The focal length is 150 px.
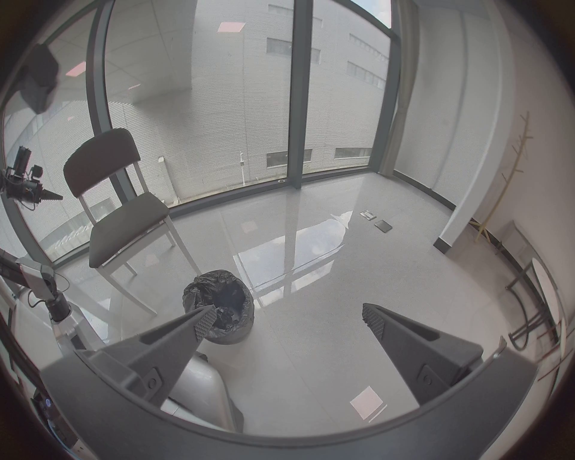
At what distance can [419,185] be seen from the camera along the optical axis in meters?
1.832

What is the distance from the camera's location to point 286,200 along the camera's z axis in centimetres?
137.9

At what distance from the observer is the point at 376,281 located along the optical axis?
2.577 feet

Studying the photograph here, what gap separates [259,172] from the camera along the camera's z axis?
4.671 ft

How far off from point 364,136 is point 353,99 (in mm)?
558

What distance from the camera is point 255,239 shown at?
101.3 centimetres

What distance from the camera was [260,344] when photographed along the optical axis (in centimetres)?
54.1

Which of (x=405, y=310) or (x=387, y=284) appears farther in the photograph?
(x=387, y=284)

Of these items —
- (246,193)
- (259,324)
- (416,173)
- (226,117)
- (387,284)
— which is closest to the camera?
(259,324)

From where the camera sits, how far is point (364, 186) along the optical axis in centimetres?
171.8

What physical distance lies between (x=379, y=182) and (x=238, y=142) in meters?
1.795

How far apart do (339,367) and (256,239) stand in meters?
0.836

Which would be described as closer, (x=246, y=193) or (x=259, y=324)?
(x=259, y=324)

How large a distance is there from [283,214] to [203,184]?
0.738 meters

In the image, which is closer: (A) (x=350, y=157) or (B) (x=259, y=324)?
(B) (x=259, y=324)

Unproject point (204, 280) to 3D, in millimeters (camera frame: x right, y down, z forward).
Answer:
(-298, 179, 503)

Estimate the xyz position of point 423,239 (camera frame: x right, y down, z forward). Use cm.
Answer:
(116.8, 7.5, 106.3)

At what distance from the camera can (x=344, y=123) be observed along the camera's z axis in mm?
1515

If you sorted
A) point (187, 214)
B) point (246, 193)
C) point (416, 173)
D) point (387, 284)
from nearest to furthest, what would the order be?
point (387, 284)
point (187, 214)
point (246, 193)
point (416, 173)

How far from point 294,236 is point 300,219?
0.189 meters

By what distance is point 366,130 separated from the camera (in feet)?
5.693

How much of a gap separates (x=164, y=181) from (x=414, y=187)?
120.74 inches

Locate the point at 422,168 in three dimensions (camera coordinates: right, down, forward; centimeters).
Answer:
(195.9, -89.9, 171.4)
